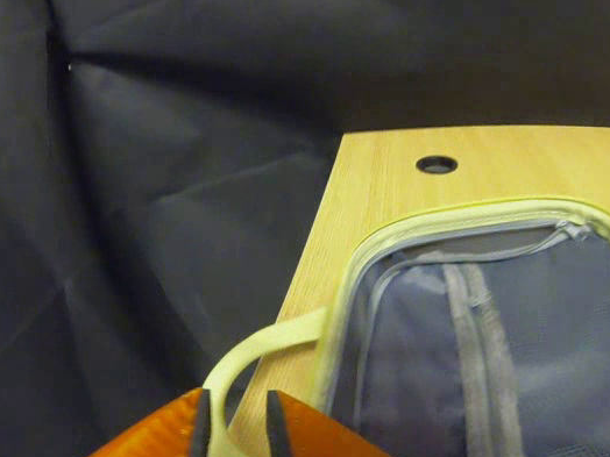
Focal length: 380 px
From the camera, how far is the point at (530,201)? About 260 millimetres.
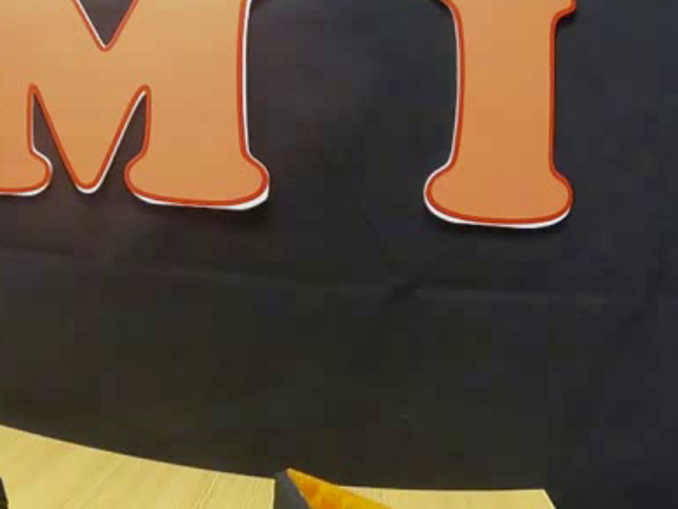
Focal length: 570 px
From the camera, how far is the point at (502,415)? About 603 millimetres.
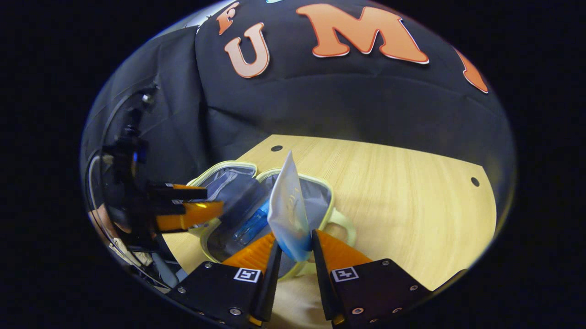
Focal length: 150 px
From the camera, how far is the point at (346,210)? About 321 millimetres.
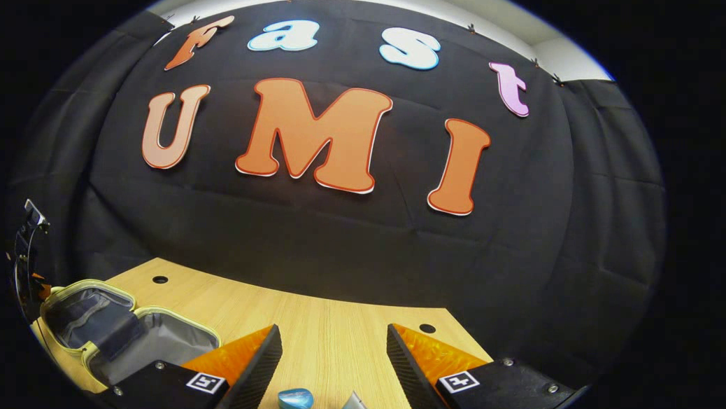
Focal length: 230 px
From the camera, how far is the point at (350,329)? About 497 millimetres.
